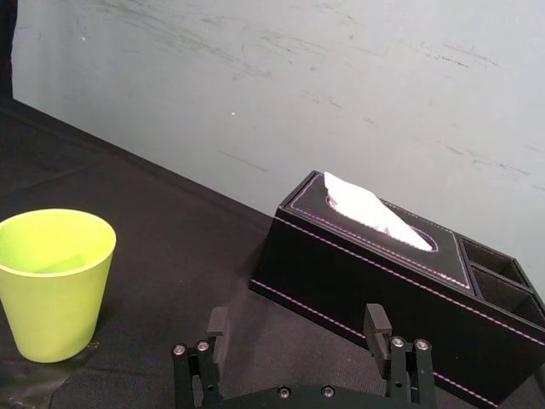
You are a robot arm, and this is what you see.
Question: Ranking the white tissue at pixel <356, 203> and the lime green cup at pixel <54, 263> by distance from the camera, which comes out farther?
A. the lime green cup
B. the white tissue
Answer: B

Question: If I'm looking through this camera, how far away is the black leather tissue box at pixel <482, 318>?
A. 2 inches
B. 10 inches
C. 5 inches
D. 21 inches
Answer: B

